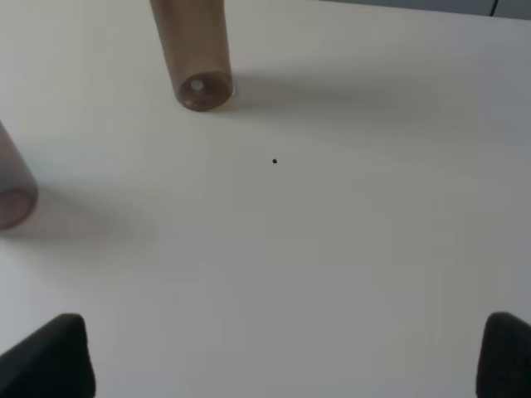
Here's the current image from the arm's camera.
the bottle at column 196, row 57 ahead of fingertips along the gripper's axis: 38 centimetres.
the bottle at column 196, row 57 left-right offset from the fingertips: 6 centimetres to the left.
